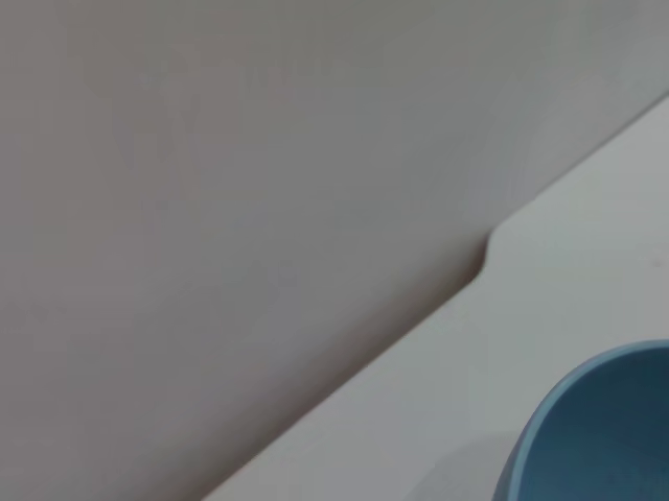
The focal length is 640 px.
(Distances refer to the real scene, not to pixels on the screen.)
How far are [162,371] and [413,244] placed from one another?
0.571ft

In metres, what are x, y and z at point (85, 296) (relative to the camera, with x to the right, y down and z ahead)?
(-0.095, 0.017, 0.252)

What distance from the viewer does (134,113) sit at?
0.230 m

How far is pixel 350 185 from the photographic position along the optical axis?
1.080 ft

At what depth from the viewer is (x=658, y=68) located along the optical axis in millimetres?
527

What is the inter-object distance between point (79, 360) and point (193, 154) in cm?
9.7

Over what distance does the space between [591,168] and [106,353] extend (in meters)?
0.396

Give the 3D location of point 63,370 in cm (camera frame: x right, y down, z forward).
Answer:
(-10.7, 4.7, 26.0)

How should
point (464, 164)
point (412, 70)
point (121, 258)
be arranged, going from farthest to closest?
point (464, 164), point (412, 70), point (121, 258)

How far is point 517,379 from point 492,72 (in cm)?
17.7

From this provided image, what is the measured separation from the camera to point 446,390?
1.196ft

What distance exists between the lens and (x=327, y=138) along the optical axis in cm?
30.2

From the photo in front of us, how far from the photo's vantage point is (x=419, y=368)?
14.89 inches

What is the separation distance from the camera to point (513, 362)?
37.5 centimetres

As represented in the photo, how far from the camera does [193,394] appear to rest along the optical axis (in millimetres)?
321

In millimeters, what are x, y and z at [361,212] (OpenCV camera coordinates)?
(18, -22, 345)

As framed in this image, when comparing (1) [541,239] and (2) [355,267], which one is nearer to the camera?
(2) [355,267]

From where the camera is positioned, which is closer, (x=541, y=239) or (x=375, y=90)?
(x=375, y=90)

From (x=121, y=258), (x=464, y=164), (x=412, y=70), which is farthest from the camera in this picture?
(x=464, y=164)

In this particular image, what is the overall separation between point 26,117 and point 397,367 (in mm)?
250

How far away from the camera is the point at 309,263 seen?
336 millimetres

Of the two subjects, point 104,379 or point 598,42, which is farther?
point 598,42

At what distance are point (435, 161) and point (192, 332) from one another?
17.1 centimetres
